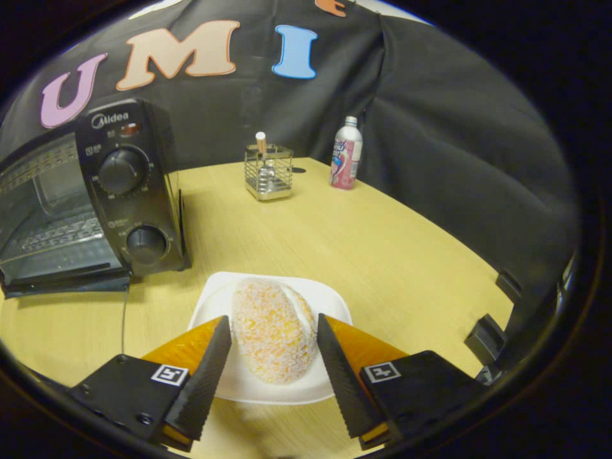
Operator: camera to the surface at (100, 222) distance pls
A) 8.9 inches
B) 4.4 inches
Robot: B
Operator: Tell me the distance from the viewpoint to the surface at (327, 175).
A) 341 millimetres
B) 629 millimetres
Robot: B
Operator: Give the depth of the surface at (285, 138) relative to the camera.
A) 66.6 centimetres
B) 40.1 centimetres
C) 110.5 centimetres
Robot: A
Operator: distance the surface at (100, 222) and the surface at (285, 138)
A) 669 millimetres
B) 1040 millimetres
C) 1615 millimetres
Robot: A
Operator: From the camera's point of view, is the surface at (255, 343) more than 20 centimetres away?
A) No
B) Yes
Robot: A
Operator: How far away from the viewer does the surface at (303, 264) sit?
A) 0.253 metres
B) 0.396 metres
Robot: A
